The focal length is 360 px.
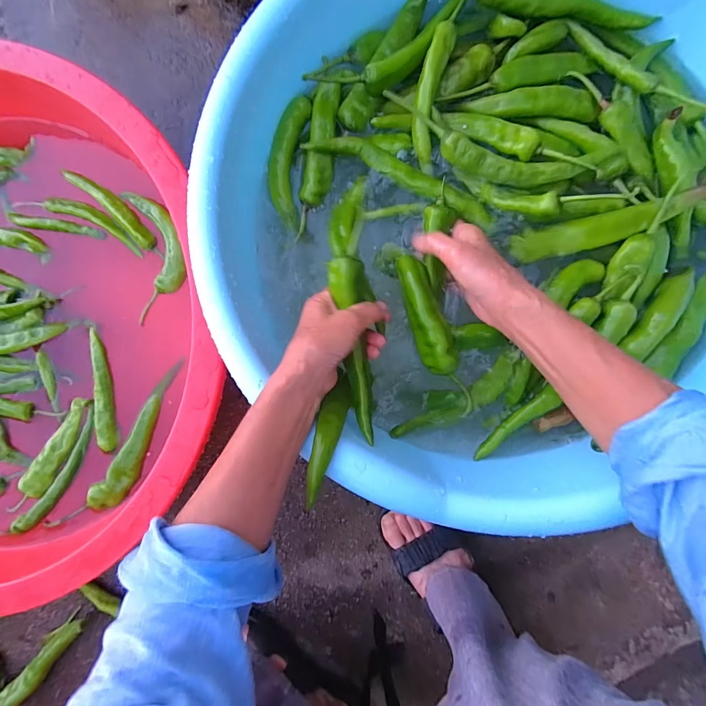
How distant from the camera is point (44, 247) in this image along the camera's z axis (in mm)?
481

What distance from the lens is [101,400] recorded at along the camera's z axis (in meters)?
0.477

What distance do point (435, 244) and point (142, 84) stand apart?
568 mm

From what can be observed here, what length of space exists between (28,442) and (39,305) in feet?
0.616

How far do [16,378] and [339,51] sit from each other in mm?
585

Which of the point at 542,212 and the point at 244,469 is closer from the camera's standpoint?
the point at 244,469

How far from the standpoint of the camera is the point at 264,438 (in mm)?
272

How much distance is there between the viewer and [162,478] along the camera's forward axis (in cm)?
40.6

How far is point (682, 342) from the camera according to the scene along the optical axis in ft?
1.204

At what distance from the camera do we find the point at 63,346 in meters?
0.486

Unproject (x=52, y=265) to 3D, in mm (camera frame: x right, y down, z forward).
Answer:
(-419, -123, 486)

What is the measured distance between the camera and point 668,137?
1.146 ft

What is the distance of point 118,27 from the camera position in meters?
0.548

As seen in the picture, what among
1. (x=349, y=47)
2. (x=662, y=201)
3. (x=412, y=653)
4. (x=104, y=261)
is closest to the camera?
(x=662, y=201)

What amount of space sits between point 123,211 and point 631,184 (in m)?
0.590

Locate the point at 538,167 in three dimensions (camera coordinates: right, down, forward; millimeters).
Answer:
(183, -184, 358)

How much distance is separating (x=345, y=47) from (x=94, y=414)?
0.545 metres

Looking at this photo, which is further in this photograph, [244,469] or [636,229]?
[636,229]

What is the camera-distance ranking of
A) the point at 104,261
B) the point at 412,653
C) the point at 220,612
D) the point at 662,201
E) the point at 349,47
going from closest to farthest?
the point at 220,612
the point at 662,201
the point at 349,47
the point at 104,261
the point at 412,653

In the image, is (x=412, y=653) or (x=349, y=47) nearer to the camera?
(x=349, y=47)

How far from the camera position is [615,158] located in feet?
1.161

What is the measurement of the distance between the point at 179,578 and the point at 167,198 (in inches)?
14.75

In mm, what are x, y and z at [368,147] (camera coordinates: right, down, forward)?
(16, -217, 374)
